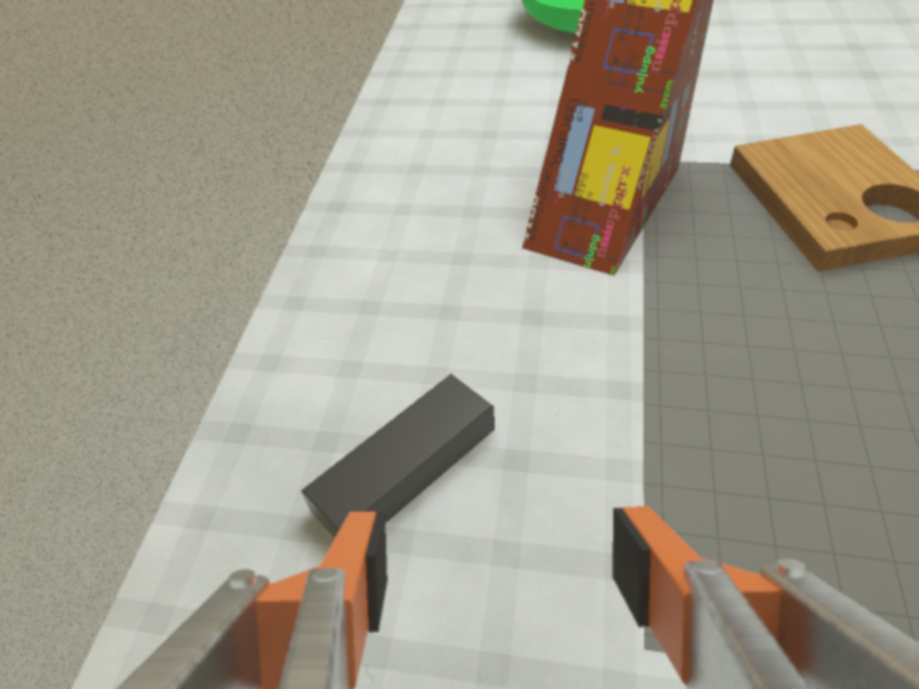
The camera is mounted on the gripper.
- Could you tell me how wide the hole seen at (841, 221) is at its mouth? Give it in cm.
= 1.6
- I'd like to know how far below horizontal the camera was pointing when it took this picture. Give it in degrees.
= 48
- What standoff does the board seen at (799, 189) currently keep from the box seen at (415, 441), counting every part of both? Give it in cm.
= 19.3
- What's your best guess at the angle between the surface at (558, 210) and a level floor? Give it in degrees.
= 57
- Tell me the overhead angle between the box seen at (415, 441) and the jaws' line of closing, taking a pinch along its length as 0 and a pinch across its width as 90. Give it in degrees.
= 42
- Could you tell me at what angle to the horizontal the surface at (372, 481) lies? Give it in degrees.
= 0
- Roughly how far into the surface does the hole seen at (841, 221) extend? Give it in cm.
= 0.5
